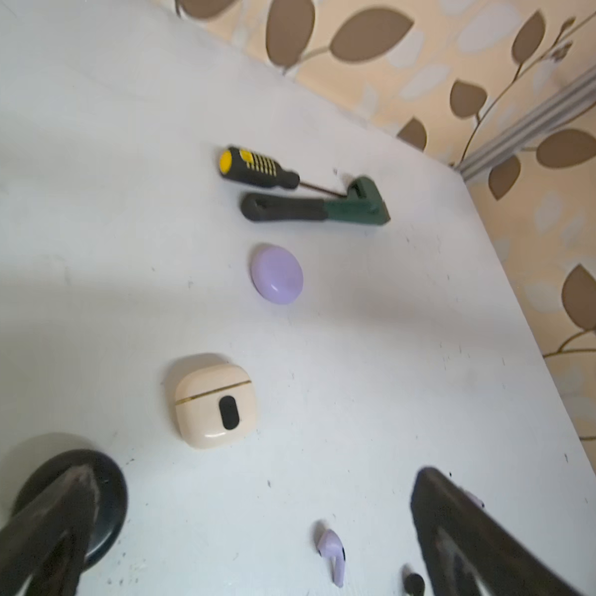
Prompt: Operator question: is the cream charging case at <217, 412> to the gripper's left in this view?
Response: yes

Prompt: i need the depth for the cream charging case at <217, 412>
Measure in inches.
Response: Close to 8 in.

